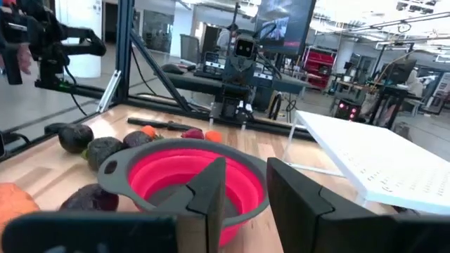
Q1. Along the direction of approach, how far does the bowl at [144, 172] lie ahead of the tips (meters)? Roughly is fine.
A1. 0.18 m

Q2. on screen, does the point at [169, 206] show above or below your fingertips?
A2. below

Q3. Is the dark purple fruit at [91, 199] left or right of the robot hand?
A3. left

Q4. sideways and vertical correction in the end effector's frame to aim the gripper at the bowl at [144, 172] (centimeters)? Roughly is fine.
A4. 13 cm to the left / 12 cm down

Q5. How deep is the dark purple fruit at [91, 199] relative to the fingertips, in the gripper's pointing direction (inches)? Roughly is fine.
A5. 4 in

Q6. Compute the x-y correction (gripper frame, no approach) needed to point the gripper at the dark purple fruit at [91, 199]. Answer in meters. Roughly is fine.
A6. 0.16 m to the left / 0.11 m down

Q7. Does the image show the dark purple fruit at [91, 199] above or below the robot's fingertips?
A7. below

